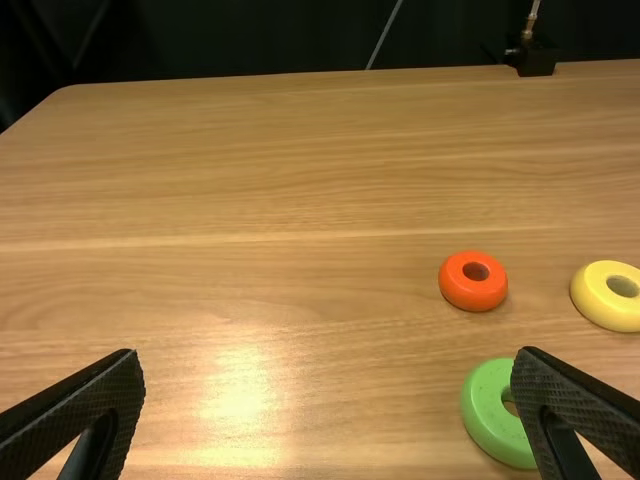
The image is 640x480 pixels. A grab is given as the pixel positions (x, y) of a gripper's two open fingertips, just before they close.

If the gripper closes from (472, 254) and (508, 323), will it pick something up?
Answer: Yes

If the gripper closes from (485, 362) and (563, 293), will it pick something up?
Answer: No

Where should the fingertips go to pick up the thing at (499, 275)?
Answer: [[422, 272], [521, 305]]

